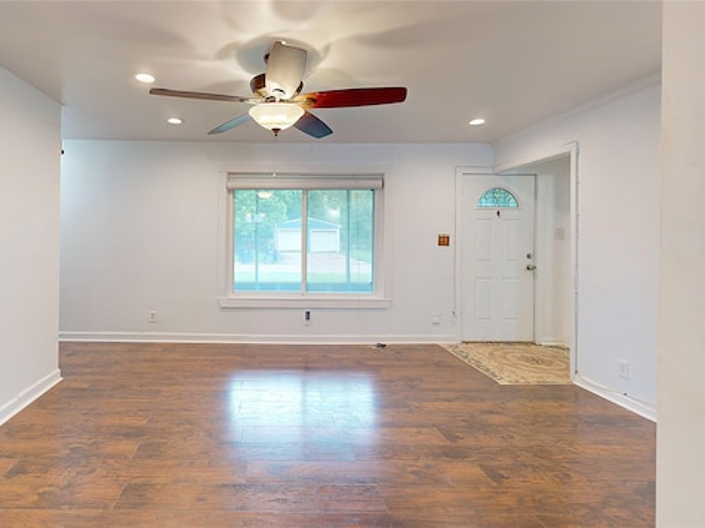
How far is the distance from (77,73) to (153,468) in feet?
8.44

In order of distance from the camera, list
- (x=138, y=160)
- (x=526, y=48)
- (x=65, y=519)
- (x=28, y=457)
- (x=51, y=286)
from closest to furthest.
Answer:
(x=65, y=519) < (x=28, y=457) < (x=526, y=48) < (x=51, y=286) < (x=138, y=160)

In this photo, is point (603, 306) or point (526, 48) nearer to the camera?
point (526, 48)

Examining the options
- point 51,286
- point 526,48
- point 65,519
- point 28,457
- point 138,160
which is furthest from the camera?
point 138,160

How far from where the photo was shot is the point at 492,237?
502 cm

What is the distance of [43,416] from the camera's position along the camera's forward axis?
101 inches

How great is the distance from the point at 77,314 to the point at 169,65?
3330mm

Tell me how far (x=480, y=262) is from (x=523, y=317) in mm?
857

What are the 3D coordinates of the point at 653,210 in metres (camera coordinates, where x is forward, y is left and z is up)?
(3.09, -2.11, 0.38)

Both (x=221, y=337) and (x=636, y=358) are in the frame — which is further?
(x=221, y=337)

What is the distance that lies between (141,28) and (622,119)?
3.40 m

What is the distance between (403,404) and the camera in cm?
306

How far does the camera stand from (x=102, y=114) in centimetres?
341

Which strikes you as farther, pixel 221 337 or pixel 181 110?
pixel 221 337

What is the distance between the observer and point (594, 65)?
279 cm

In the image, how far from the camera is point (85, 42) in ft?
7.16

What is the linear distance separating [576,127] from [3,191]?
4499 millimetres

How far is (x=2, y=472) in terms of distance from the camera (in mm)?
1924

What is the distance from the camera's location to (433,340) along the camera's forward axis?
4.92 metres

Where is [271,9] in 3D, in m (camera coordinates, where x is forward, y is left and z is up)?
(1.95, 0.40, 1.25)

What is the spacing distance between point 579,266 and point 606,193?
659mm

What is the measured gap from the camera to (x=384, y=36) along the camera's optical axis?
226cm

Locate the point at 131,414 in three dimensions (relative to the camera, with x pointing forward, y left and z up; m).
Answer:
(2.64, 1.53, -1.04)
